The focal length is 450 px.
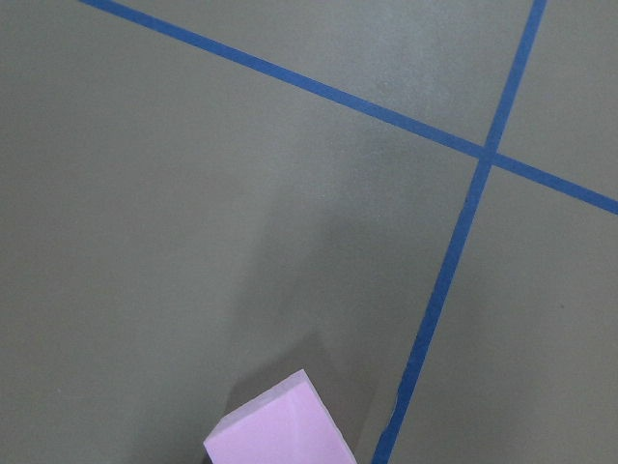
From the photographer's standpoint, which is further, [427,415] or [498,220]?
[498,220]

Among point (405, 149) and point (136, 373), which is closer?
point (136, 373)

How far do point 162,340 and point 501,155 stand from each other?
0.273m

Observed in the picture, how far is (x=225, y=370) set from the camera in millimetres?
291

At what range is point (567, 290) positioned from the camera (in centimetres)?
31.0

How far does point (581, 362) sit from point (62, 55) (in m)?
0.432

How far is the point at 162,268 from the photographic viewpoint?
303mm

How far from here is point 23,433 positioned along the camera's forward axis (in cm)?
27.8

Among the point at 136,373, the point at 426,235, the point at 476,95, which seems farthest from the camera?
the point at 476,95

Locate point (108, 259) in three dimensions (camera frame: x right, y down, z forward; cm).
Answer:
(-13.6, 2.0, 30.3)

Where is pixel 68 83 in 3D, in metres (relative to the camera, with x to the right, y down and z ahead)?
(-0.178, -0.108, 0.329)

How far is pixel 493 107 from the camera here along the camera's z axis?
1.106 feet

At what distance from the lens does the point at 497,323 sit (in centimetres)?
30.4

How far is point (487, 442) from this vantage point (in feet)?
0.943

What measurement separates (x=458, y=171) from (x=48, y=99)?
304mm

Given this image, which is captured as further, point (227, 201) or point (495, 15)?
point (495, 15)

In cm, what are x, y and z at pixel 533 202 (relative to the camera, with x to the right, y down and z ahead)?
(16.3, -2.0, 32.3)

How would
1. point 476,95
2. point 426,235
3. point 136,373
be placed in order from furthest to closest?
point 476,95 > point 426,235 > point 136,373

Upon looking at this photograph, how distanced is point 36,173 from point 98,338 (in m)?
0.126

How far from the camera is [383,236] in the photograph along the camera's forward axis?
12.34 inches

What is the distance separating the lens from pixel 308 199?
1.040 ft

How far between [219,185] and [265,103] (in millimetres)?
71

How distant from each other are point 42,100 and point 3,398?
0.680 feet
